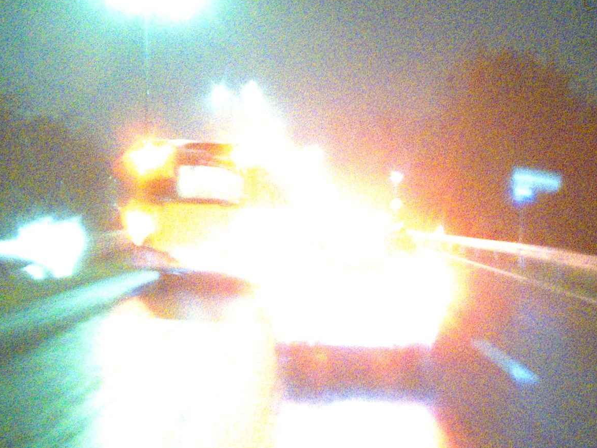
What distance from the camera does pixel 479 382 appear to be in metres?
8.09

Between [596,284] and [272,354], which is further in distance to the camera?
[596,284]

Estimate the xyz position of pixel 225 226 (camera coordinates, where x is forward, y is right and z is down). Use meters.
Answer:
(18.02, -1.57, 0.05)

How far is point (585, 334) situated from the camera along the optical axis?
11308 millimetres

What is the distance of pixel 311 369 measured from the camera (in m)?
8.45

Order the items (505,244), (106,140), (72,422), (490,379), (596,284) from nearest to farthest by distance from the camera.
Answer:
(72,422) → (490,379) → (596,284) → (505,244) → (106,140)

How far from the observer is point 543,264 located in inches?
1073

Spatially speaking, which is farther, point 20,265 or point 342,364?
point 20,265

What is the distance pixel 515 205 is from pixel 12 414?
2291cm

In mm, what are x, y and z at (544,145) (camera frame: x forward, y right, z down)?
(27363, 8271, -2519)

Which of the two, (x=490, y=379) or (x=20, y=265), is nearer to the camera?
(x=490, y=379)

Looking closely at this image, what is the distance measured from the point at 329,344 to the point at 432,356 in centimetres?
107

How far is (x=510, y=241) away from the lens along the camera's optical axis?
27.7 metres

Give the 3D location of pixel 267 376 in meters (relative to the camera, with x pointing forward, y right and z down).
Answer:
(8.34, -0.31, 1.45)

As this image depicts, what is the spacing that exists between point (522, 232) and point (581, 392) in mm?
20474

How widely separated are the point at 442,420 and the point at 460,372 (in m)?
1.86

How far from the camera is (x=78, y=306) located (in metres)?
14.7

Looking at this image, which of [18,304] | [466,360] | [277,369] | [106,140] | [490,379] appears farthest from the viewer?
[106,140]

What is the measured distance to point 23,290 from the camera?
55.5 ft

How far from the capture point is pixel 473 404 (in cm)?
715

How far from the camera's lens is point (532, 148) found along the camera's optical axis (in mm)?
27360

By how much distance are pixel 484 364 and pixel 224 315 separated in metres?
9.60

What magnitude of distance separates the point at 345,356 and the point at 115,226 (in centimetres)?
2364
